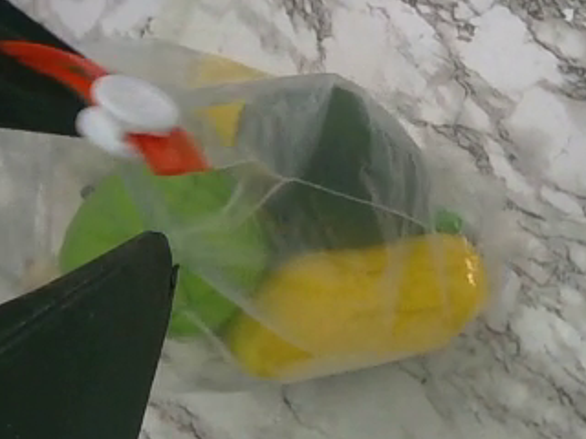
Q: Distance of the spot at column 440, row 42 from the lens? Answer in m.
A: Approx. 0.401 m.
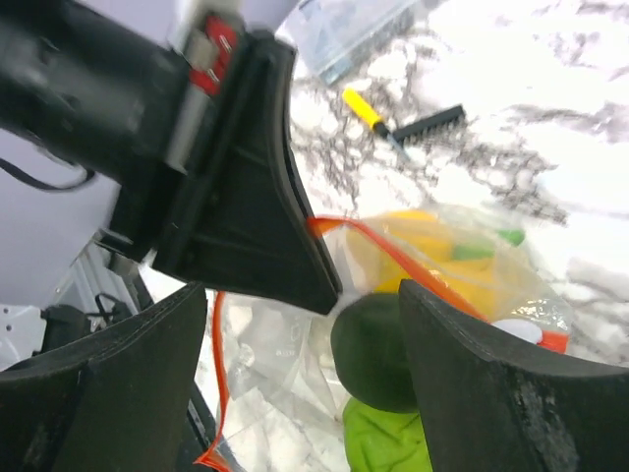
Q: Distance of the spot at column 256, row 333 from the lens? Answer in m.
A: Approx. 0.442 m.
